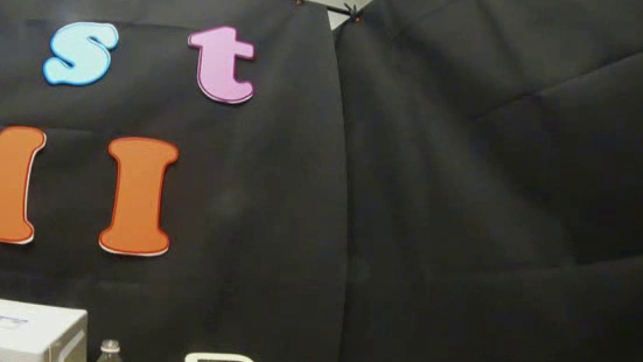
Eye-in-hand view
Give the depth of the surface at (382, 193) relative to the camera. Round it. about 93 cm
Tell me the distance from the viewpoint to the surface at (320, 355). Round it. about 80 cm
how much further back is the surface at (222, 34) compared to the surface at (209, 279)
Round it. about 17 cm
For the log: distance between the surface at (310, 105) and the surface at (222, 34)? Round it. about 33 cm
